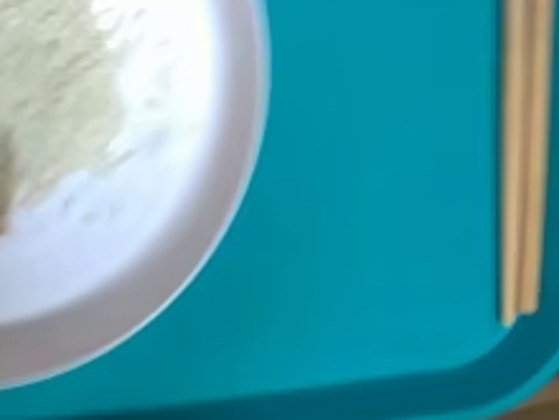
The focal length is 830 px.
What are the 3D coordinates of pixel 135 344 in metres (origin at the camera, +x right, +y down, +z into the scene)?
(-0.049, 0.045, 0.274)

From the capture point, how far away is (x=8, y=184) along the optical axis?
0.832ft

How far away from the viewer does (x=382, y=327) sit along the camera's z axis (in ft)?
0.973

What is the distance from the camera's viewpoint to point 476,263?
0.302m

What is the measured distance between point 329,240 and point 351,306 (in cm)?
2.5

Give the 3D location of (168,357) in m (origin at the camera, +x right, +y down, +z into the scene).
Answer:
(-0.038, 0.050, 0.278)

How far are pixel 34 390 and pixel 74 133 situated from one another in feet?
0.287

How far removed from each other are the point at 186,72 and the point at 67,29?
3.9 cm

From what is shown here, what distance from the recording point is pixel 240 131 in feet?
0.876

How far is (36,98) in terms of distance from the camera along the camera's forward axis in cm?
25.3

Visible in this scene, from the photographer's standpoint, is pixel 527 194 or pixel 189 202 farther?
pixel 527 194

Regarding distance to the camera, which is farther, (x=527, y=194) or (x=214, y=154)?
(x=527, y=194)

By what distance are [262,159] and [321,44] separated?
4.0cm

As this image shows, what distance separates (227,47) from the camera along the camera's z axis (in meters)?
0.264

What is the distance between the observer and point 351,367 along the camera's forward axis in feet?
0.971

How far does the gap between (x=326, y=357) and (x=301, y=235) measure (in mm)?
45

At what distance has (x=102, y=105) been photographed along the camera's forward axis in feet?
0.848

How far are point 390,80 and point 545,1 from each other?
5.4cm

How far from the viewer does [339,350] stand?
0.294 metres

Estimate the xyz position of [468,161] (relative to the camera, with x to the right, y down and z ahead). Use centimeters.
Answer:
(6.1, -1.5, 29.5)
